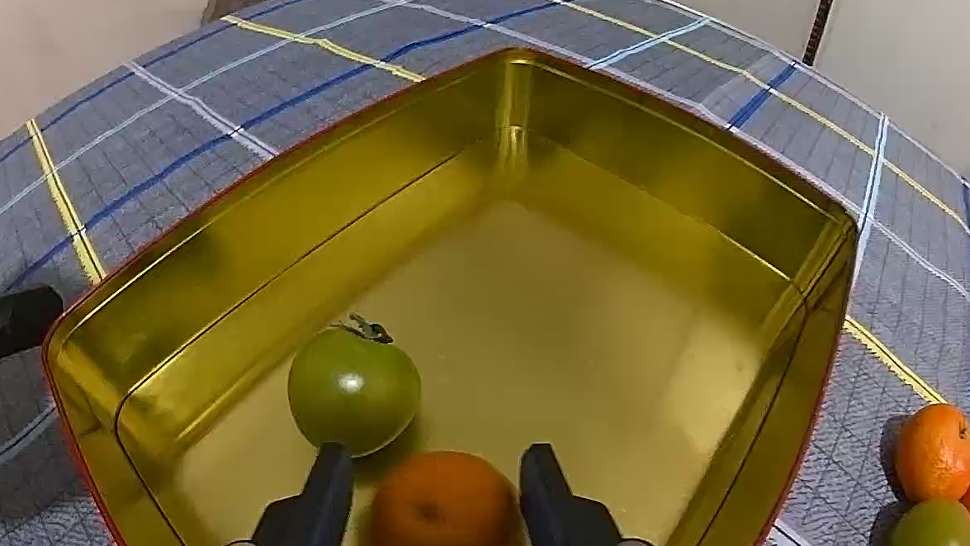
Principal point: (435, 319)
> Relative to the camera, where is the tangerine? Axes are x right, y down, z forward; units are centimeters.
0.2, 3.9, 9.4
